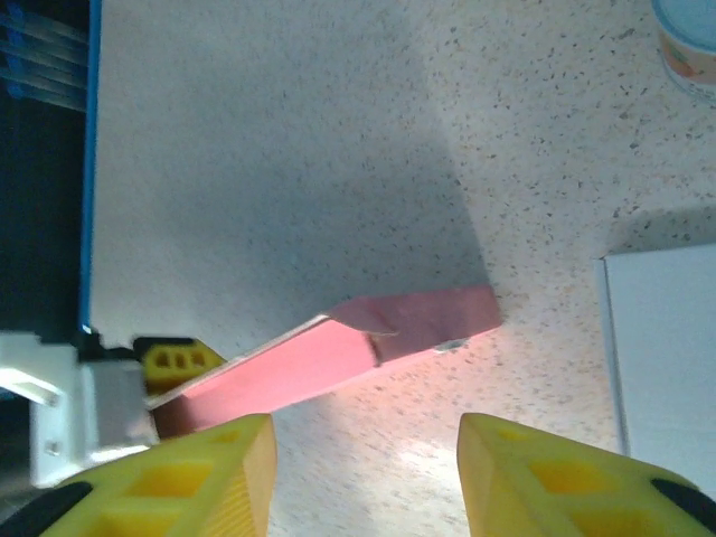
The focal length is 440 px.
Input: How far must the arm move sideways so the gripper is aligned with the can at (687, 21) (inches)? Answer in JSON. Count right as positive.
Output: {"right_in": 5.0}
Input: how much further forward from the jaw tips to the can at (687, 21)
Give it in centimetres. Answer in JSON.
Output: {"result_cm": 12.9}
